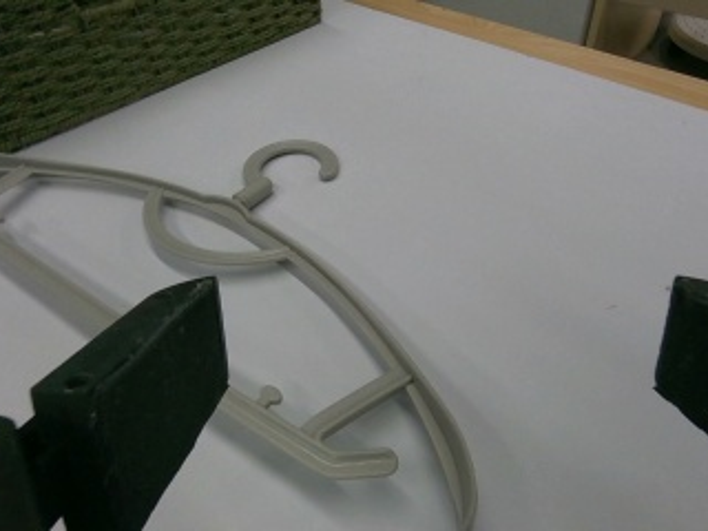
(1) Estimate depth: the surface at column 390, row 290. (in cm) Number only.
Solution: 25.4
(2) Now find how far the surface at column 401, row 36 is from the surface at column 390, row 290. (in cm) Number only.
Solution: 32.7
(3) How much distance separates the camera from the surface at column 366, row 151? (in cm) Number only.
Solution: 34.4
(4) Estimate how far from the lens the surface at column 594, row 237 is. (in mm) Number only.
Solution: 264
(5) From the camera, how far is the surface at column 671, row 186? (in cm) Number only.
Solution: 28.5
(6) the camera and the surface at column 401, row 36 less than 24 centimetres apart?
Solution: no
